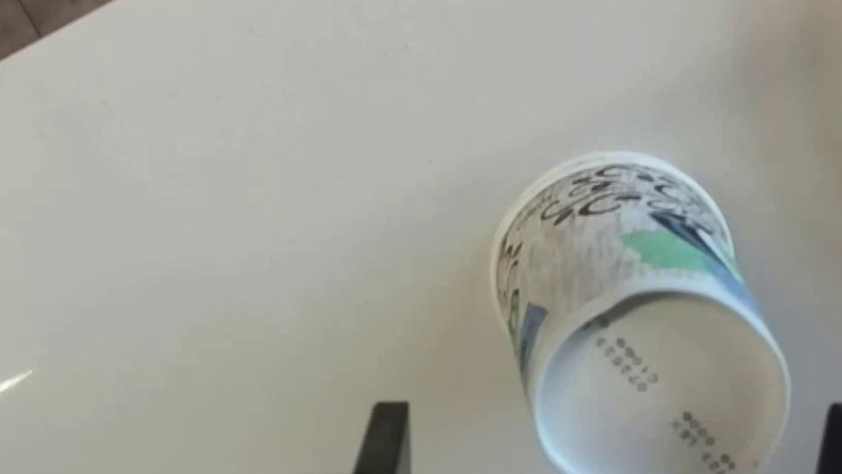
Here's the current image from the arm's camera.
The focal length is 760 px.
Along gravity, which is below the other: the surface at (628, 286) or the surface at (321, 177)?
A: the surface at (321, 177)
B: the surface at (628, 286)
A
